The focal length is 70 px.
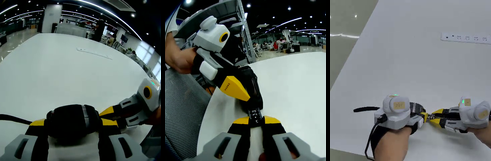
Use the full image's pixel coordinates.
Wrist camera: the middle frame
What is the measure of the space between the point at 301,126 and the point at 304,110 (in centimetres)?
3.8

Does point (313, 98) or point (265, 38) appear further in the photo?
point (265, 38)

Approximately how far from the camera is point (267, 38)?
16.561 ft

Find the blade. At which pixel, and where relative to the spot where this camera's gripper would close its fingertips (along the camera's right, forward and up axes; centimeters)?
(256, 115), offset (-0.7, -0.5, 0.3)

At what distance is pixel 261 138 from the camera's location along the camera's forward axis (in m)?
0.085

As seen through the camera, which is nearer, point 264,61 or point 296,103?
point 296,103

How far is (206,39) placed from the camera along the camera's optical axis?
0.101 meters

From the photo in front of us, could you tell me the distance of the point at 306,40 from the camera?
11.406ft

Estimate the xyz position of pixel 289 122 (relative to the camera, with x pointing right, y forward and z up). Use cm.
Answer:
(7.5, 9.0, -7.4)

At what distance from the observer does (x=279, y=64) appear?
339mm

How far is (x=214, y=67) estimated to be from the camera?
10.2cm

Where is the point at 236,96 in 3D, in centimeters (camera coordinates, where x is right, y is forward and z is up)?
(-1.4, 10.7, -2.4)

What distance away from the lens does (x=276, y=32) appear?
4.539 meters

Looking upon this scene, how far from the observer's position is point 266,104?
0.149 m

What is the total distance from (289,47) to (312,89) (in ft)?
14.868

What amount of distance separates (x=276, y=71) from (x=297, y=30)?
6.678m

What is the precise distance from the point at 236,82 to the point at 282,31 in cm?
653.6

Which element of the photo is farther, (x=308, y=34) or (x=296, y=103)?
(x=308, y=34)
